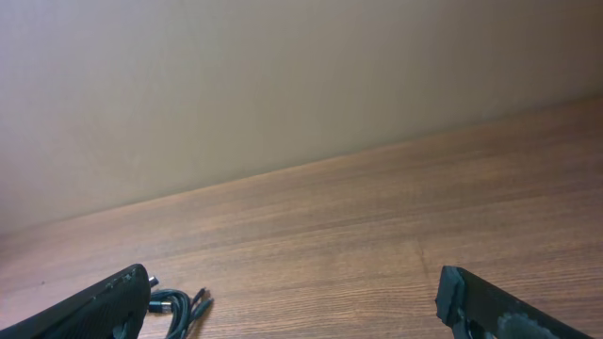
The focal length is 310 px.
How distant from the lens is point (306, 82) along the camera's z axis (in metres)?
0.583

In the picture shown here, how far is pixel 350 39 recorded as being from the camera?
543 mm

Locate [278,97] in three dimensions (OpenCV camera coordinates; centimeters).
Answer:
(-3.9, -14.0, 60.0)

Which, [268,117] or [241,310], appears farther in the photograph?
[268,117]

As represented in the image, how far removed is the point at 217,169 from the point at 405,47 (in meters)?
0.455

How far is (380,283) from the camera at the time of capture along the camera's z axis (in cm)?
31.9

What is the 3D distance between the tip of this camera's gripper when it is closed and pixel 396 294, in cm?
24.6

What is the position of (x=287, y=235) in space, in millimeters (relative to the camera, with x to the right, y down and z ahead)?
(-15, 97, 439)

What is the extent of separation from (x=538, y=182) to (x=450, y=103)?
0.242 metres

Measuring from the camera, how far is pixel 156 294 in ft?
1.291

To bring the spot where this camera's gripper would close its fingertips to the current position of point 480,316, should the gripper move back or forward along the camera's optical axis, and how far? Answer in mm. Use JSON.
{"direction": "back", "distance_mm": 17}

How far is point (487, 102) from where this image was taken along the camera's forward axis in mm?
575

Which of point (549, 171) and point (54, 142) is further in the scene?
point (54, 142)

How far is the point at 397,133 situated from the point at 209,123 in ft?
1.262

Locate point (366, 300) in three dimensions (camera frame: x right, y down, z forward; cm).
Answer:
(6.9, 13.2, 30.5)

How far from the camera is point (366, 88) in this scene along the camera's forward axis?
0.580 m

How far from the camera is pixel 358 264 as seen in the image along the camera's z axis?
352 mm

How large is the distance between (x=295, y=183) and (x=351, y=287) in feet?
0.915

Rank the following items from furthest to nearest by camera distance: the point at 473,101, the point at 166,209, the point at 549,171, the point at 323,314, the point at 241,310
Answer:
1. the point at 166,209
2. the point at 473,101
3. the point at 549,171
4. the point at 241,310
5. the point at 323,314

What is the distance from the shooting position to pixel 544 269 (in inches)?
10.97

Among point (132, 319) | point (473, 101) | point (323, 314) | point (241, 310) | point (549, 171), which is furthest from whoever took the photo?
point (473, 101)

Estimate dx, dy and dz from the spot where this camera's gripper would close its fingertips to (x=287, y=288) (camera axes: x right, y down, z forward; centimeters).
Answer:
(-1.2, 10.2, 25.4)

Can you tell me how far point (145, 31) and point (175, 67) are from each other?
79mm

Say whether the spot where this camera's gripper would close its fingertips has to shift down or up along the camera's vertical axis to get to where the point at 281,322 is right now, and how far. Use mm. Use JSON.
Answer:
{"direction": "down", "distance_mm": 123}

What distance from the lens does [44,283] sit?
51.7 centimetres

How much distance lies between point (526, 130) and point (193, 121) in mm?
613

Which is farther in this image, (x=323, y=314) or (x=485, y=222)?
(x=485, y=222)
